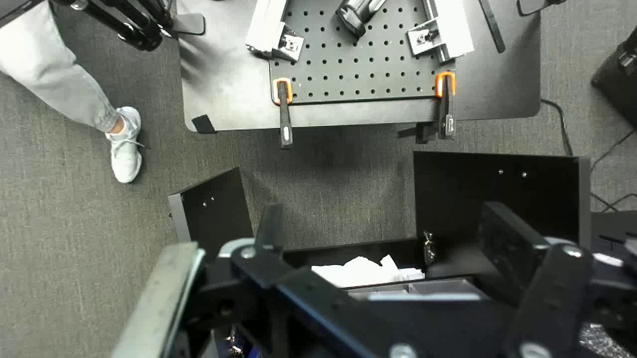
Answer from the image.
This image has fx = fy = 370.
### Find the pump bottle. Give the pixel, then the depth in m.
The camera can't see the pump bottle from here.

